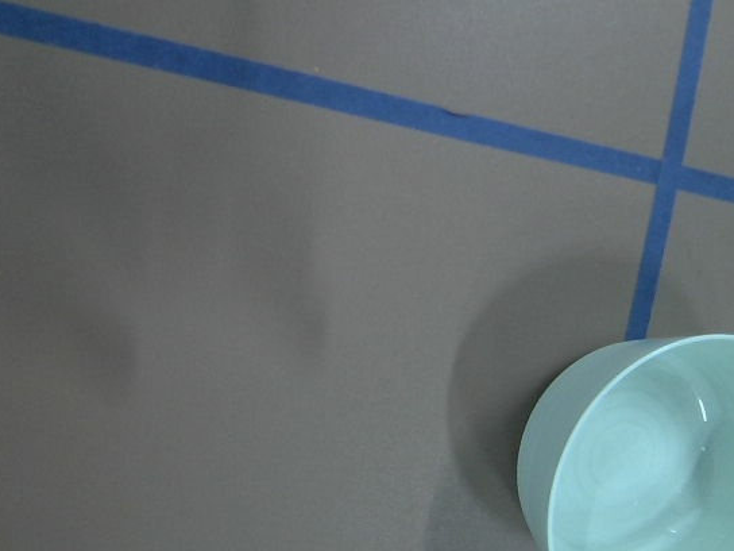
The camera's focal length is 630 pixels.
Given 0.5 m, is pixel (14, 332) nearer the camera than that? Yes
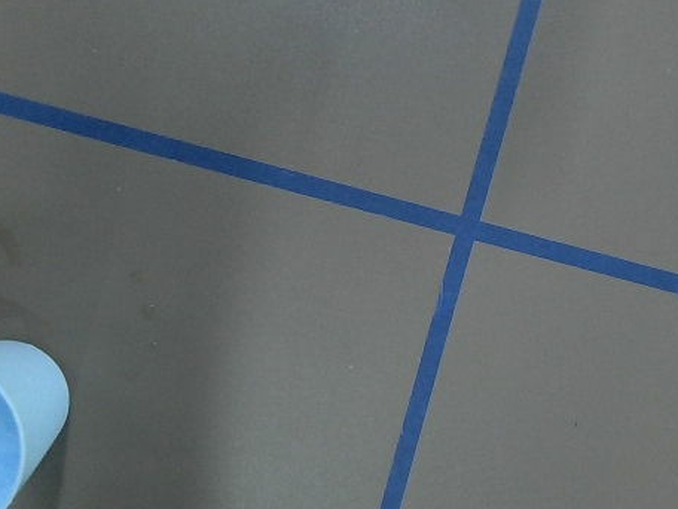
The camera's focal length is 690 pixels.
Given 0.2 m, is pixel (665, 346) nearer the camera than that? No
